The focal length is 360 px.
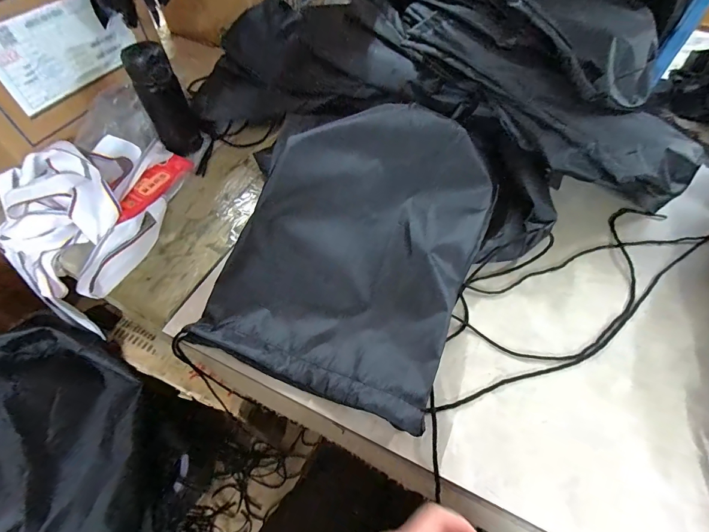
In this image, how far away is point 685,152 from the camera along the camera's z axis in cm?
43.2

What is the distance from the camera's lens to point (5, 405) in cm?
57.8

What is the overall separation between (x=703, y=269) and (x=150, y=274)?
0.721m

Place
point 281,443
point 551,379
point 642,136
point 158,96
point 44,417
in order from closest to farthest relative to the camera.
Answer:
1. point 551,379
2. point 642,136
3. point 158,96
4. point 44,417
5. point 281,443

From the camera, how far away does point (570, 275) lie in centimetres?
45.3

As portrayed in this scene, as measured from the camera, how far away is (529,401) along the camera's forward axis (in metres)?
0.364

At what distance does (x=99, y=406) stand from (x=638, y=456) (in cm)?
78.6

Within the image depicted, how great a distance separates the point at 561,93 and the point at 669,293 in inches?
10.96

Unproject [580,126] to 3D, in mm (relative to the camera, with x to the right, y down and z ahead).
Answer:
(277, -171, 435)

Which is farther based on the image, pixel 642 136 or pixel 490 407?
pixel 642 136

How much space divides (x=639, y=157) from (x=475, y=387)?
33.9cm

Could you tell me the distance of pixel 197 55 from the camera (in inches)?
30.37

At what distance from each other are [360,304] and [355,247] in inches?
2.73

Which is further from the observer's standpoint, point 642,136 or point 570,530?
point 642,136

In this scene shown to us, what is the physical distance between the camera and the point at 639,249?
1.552 ft

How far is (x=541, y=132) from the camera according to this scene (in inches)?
18.07

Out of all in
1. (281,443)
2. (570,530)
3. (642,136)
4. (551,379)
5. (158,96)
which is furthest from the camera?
(281,443)

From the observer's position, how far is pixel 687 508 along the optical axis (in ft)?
1.020

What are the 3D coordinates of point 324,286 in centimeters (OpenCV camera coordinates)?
(-3.6, 2.5, 42.6)

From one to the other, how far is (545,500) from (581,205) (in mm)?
394

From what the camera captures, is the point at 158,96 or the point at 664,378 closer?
the point at 664,378

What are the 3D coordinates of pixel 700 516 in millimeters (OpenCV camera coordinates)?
(300, 216, 307)

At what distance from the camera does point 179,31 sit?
784 millimetres
